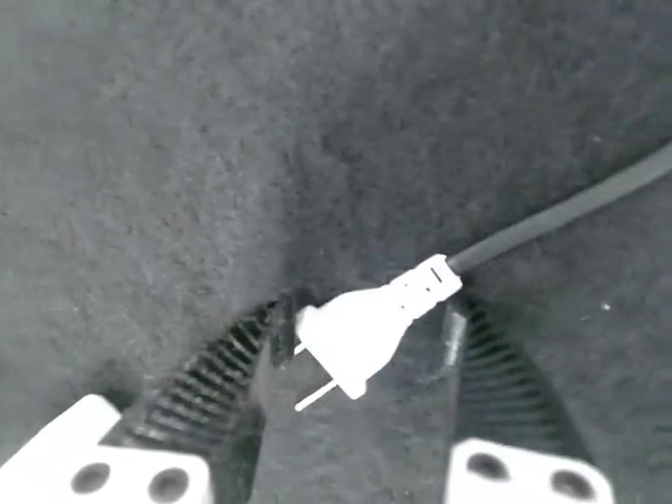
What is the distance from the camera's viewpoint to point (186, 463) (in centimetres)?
7.5

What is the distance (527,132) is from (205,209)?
0.225 ft

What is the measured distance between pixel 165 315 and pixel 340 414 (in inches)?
2.08

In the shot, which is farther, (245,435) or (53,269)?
(53,269)

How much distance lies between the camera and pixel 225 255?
0.111m

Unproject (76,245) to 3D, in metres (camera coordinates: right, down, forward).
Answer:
(-0.061, 0.000, 0.115)

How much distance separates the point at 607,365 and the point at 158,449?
3.82 inches

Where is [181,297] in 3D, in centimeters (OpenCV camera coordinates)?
(-3.7, 1.3, 11.7)

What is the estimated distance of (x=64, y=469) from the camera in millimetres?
73

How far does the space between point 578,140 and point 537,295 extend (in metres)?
0.034

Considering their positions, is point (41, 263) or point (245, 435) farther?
point (41, 263)

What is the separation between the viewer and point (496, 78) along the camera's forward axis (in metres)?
0.088

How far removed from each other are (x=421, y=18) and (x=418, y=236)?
0.139 ft

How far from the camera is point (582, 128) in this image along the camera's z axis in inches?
3.52

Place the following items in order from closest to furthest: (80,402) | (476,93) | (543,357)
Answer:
(476,93), (543,357), (80,402)

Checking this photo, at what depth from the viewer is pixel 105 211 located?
0.110m

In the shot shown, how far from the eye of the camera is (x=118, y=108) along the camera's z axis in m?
0.100

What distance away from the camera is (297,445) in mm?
135

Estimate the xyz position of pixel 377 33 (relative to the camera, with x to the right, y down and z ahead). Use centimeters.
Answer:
(0.9, -3.9, 8.7)

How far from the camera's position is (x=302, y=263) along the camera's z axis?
10.9cm

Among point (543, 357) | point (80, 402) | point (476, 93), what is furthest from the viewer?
point (80, 402)

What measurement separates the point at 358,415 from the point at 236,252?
55 mm
